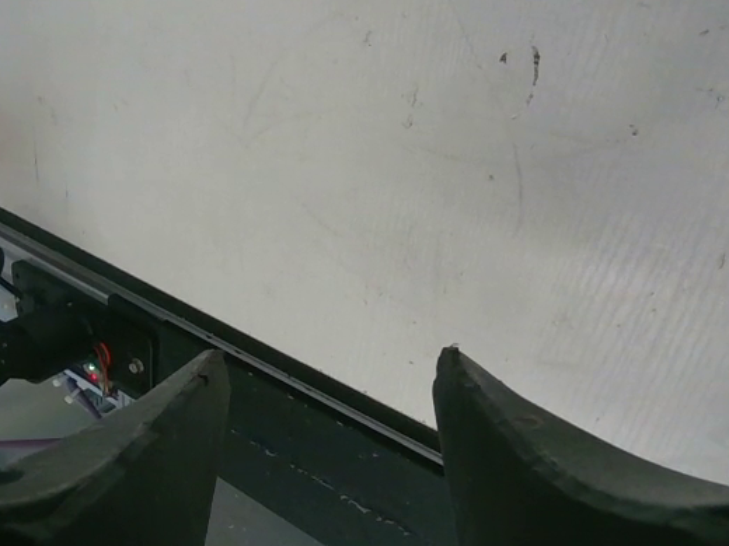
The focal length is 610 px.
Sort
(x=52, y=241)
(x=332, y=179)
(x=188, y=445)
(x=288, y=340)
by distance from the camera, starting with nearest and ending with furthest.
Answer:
(x=188, y=445), (x=332, y=179), (x=288, y=340), (x=52, y=241)

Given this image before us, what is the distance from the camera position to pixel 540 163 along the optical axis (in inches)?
12.37

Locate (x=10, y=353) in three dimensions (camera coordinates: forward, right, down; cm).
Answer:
(50.1, -30.4, 6.9)

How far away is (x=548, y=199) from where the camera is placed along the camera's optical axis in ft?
1.04

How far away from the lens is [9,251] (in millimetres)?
598

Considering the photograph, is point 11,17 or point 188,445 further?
point 11,17

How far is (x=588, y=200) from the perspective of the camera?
0.31 metres

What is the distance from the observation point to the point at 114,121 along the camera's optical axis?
0.46m

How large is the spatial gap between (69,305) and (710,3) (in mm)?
536

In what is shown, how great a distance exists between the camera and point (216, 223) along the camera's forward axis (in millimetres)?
440

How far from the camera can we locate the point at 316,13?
0.35m

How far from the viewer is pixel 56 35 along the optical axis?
1.504 feet

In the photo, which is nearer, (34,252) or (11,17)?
(11,17)

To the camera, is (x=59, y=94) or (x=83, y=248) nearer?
(x=59, y=94)

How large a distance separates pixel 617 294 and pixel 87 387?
512 mm

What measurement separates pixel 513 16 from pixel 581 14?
31 millimetres

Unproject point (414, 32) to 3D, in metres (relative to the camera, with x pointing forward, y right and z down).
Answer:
(0.324, 0.026, -0.127)

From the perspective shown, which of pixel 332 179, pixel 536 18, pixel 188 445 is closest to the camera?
pixel 188 445

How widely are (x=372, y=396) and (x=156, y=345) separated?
0.714ft

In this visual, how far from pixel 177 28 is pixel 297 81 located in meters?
0.10

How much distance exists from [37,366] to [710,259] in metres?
0.52

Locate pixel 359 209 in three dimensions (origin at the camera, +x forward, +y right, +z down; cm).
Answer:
(37.6, -0.4, -3.9)

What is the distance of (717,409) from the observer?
1.020ft
